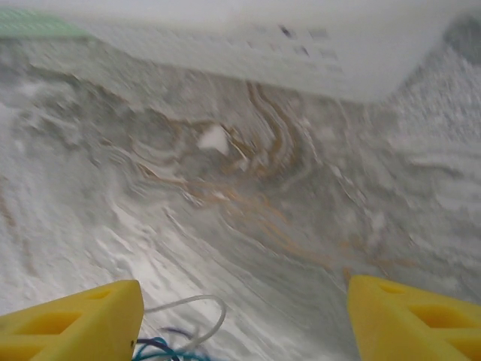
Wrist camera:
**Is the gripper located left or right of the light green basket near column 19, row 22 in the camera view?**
Right.

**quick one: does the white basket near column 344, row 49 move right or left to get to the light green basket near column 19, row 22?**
Left.

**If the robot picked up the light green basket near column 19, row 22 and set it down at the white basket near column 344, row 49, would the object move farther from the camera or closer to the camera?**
Closer.

